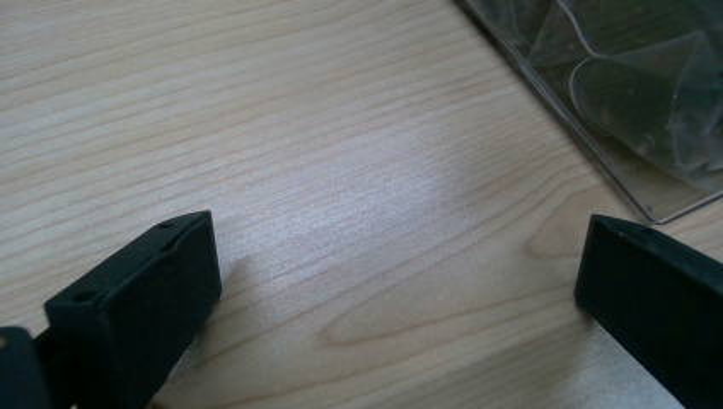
**Tell me the depth offset from the surface at (662, 348) to the surface at (539, 225).
1) 10 centimeters
2) 22 centimeters
3) 15 centimeters
4) 7 centimeters**
4)

**Tell me the depth offset from the surface at (133, 392) to the surface at (132, 24).
1) 6 centimeters
2) 12 centimeters**
2)

**Measure how far the surface at (132, 24) and the surface at (133, 392) are from each other.
1) 38 centimeters
2) 18 centimeters**
2)

**Estimate the camera's range to the surface at (604, 152).
1) 31 centimeters
2) 8 centimeters
3) 4 centimeters
4) 16 centimeters**
4)

